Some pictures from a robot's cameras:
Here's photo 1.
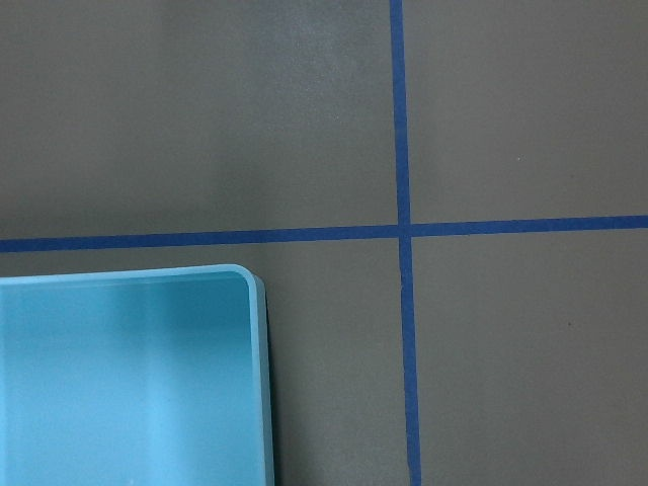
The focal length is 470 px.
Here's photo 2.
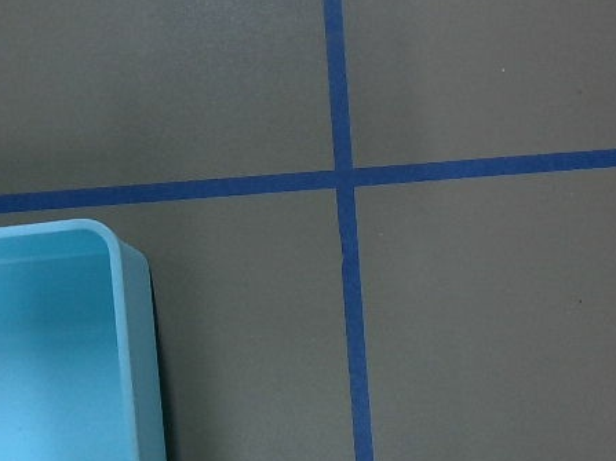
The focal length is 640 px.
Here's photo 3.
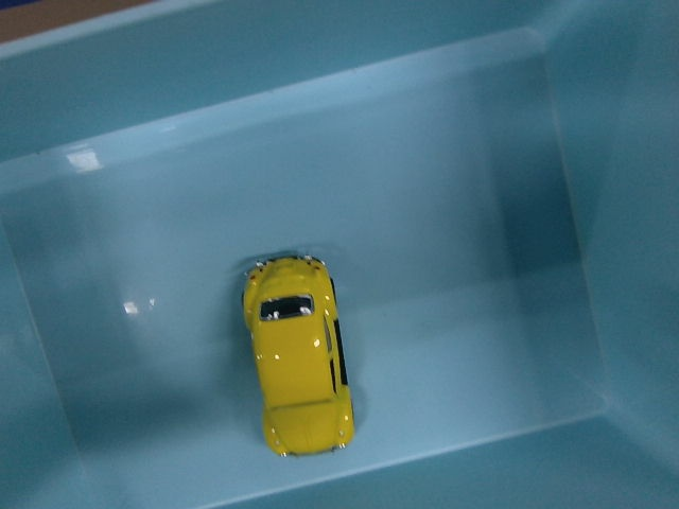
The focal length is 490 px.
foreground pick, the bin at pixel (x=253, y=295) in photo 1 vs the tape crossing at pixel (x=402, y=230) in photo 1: the bin
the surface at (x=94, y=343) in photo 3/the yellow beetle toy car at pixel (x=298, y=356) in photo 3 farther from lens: the surface at (x=94, y=343) in photo 3
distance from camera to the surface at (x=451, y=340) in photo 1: 37.1 centimeters
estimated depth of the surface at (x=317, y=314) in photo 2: 35.7 centimeters
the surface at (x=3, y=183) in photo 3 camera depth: 26.5 centimeters
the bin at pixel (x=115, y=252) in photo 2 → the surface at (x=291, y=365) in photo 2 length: 14.3 centimeters
